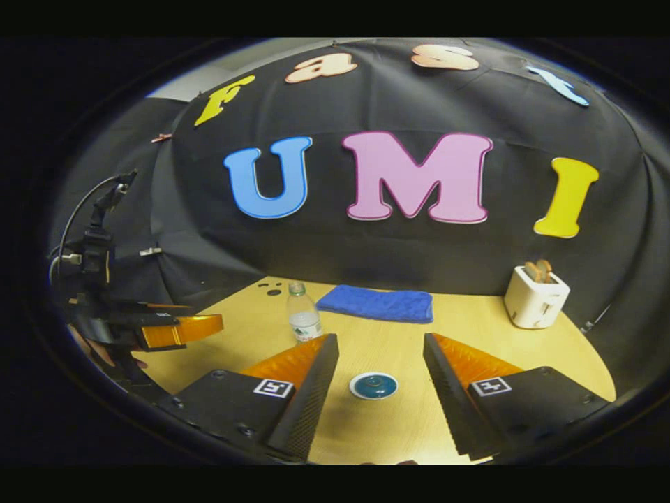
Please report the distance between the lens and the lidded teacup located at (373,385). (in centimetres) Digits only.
35.1
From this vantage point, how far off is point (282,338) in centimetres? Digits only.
56.2
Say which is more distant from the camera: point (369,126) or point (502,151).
point (369,126)
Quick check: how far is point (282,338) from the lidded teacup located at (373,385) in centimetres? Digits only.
30.2
